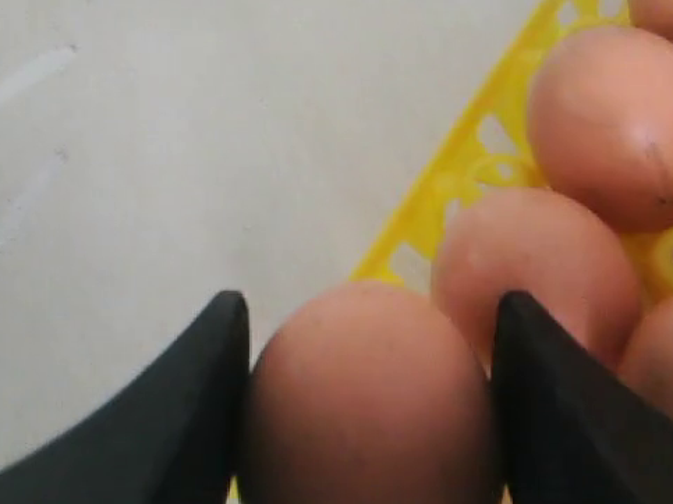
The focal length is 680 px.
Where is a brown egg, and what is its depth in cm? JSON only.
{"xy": [368, 426], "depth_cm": 9.1}
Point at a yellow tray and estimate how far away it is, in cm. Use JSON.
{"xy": [480, 144], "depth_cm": 19.1}
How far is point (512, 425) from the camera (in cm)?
10.7
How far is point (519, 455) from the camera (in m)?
0.104
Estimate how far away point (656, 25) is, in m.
0.164
